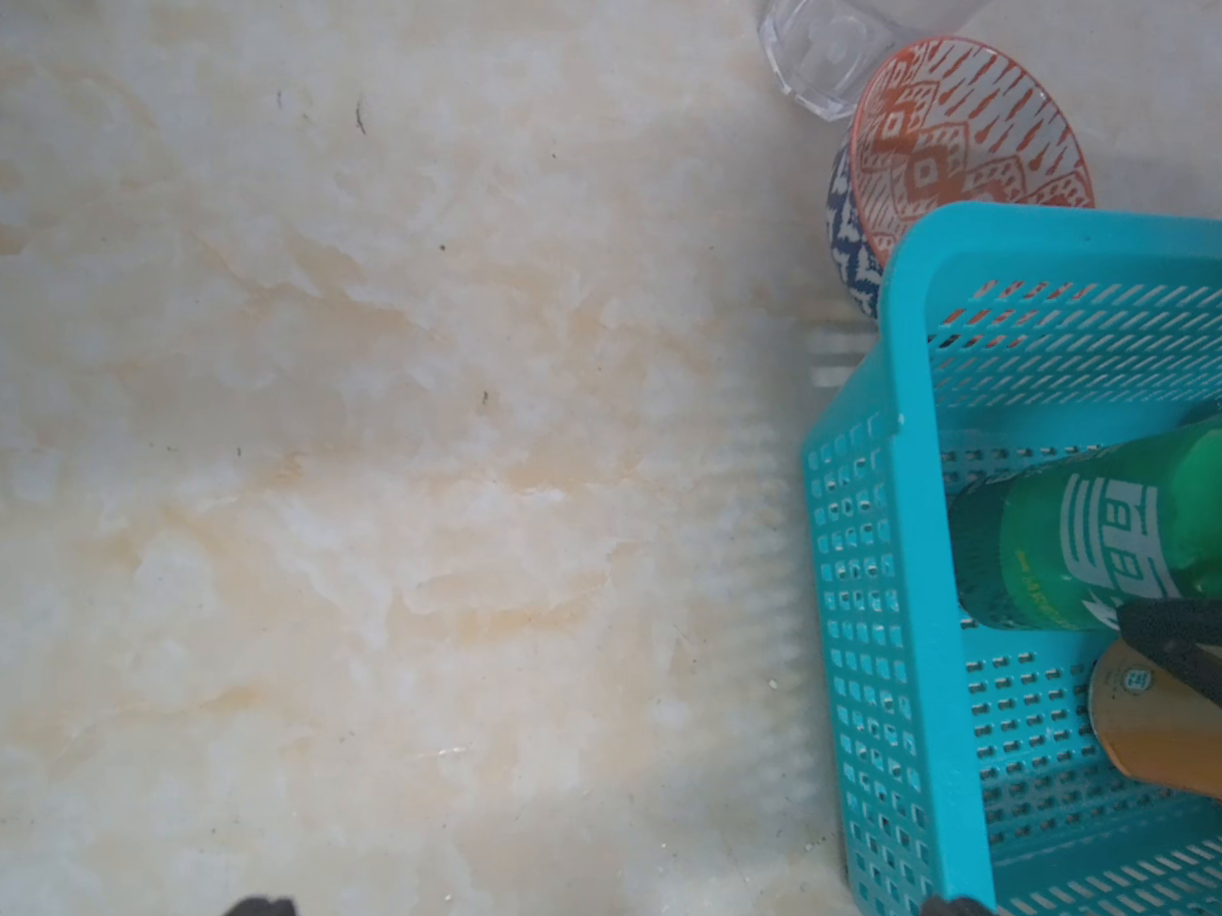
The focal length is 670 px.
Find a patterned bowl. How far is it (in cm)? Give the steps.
Pixel: (960, 133)
Opposite edges: (826, 215), (1051, 100)
Size in the image = sqrt((1051 - 826)^2 + (215 - 100)^2) = 253 px
Real size: about 10.4 cm
Distance from the camera = focal length * real size / size in the image = 670 * 10.4 / 253 = 27.5 cm
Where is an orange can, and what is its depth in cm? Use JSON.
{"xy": [1174, 740], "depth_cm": 27.4}
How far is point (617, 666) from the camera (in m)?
0.258
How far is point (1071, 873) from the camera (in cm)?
29.6
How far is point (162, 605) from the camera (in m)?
0.218
